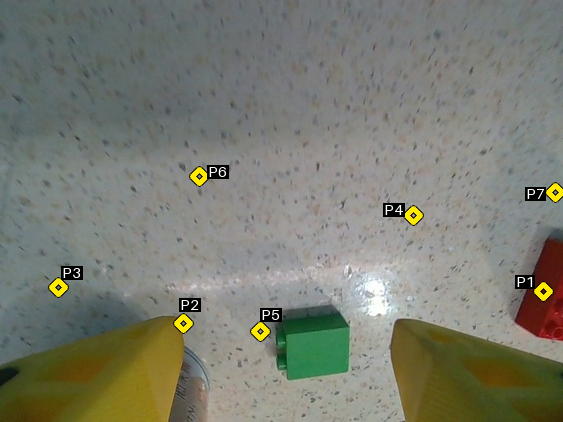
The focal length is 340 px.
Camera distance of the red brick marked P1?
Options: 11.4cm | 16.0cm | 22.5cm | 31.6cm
22.5cm
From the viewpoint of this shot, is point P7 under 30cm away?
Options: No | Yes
Yes
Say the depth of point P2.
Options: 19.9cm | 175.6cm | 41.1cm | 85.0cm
19.9cm
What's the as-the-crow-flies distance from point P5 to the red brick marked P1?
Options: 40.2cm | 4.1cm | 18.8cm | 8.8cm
18.8cm
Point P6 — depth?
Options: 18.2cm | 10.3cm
18.2cm
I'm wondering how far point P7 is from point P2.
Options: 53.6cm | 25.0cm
25.0cm
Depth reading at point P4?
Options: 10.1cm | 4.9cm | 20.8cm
20.8cm
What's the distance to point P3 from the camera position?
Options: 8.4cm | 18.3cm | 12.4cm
18.3cm
